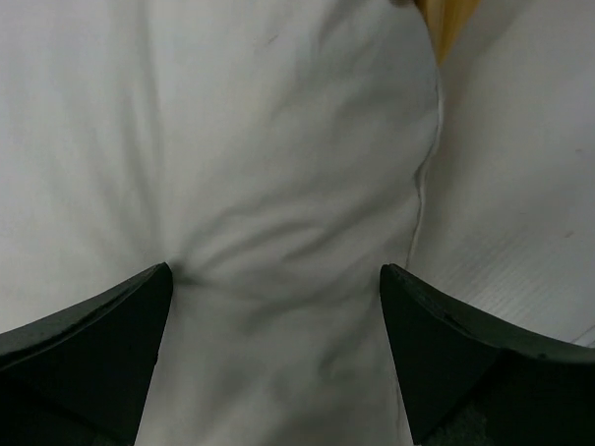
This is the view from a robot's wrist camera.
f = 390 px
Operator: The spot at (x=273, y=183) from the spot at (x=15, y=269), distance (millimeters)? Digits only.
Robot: 121
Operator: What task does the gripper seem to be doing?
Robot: It seems to be handling or reaching for a piece of pale fabric.
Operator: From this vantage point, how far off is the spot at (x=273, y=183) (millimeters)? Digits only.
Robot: 151
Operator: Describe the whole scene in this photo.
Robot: A wrinkled, pale grey-white piece of fabric fills most of the view, with an edge running down its right side and another pale surface beyond it. Two dark gripper fingers reach in from the lower corners, and a bit of something yellow-orange shows at the top. The lighting is dim.
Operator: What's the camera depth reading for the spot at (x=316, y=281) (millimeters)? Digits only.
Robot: 156
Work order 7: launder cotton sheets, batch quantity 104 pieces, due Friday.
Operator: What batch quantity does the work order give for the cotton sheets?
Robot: The batch quantity is 104 pieces.
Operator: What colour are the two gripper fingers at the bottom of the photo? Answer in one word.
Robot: Black
